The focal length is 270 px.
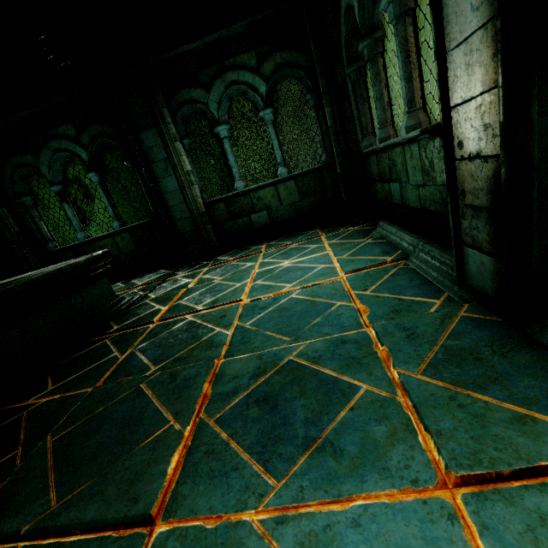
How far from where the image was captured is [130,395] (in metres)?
2.00

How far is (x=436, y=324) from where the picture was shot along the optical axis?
1729mm

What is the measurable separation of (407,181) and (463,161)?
1.93 meters

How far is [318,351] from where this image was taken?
1.88 metres

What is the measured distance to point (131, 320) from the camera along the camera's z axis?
3.60 metres

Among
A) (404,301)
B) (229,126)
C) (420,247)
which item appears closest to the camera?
(404,301)

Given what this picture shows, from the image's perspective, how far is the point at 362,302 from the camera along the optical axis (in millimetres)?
2322

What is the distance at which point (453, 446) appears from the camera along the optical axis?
3.42 feet

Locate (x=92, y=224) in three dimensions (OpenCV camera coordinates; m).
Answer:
(-32.27, -8.73, 48.59)

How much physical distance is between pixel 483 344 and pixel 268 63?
564 cm

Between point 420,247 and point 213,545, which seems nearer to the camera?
point 213,545

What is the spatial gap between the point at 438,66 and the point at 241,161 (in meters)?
16.1

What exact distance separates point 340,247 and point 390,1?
101 inches

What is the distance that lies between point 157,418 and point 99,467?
339 millimetres

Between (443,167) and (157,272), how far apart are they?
5.56 metres

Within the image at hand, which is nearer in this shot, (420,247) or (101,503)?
(101,503)

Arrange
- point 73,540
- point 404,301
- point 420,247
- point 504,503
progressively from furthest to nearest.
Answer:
1. point 420,247
2. point 404,301
3. point 73,540
4. point 504,503

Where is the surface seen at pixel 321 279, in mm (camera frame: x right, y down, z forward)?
(534, 62, 3076)

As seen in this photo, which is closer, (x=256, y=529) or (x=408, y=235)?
(x=256, y=529)

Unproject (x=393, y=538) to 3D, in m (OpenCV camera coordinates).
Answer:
(0.38, 0.84, 0.87)

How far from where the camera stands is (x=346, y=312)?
2.30 metres

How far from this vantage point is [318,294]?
278 centimetres

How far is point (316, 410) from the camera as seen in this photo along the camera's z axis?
1.42m
